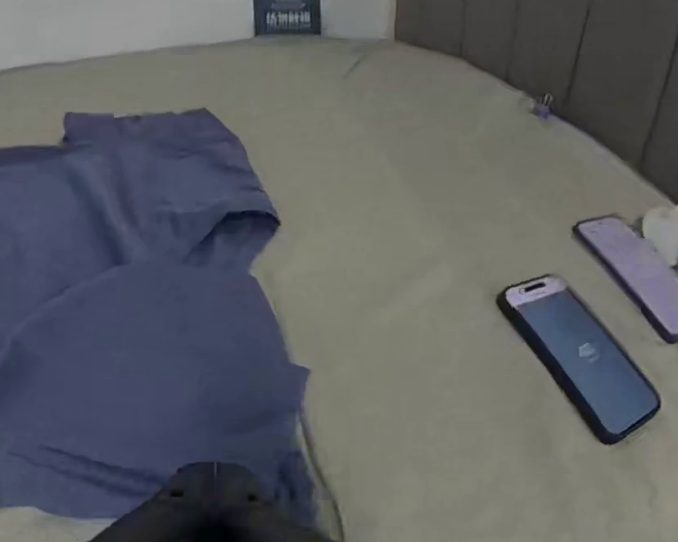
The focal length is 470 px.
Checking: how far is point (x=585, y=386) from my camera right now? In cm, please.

30.3cm from the camera.

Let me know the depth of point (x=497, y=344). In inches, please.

It's about 13.1in away.

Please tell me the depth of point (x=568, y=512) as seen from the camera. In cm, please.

Looks like 23.6cm.

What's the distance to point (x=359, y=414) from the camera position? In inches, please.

That's 10.8in.

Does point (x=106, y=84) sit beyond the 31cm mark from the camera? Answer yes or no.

yes

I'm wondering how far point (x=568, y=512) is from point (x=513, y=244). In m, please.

Close to 0.249m.

